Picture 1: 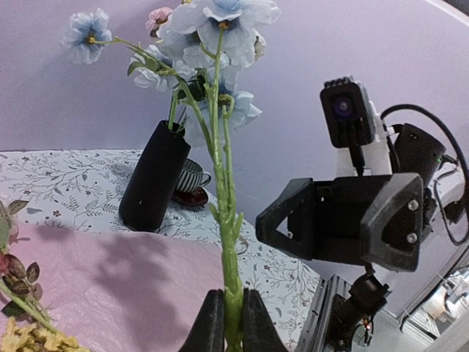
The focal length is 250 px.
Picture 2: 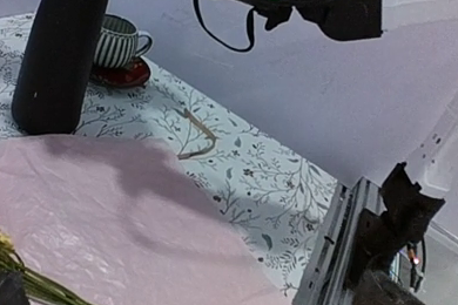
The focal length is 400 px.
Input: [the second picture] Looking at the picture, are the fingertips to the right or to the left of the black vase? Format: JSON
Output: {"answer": "right"}
